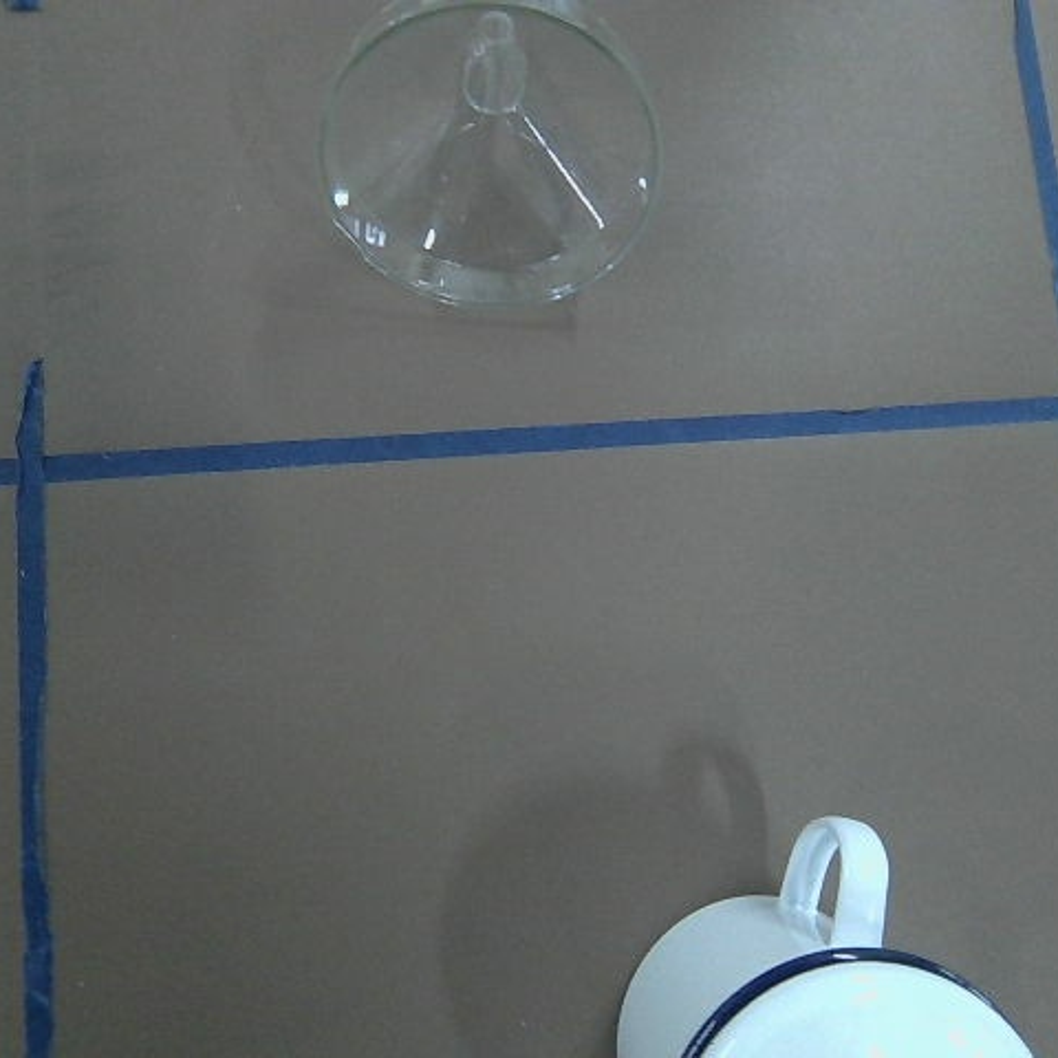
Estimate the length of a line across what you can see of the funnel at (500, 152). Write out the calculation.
Physical span ≈ 12.8 cm
Endpoints: (322, 152), (657, 152)
Apparent span = 657 - 322 = 335 px
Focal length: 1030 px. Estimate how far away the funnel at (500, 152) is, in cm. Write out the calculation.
Distance from the camera = focal length × physical span / apparent span = 1030 × 12.8 / 335 = 39.4 cm
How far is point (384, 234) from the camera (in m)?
0.38
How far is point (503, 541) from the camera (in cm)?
37.4
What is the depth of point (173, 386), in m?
0.37
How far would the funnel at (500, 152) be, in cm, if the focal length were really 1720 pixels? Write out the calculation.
Distance from the camera = focal length × physical span / apparent span = 1720 × 12.8 / 335 = 65.7 cm
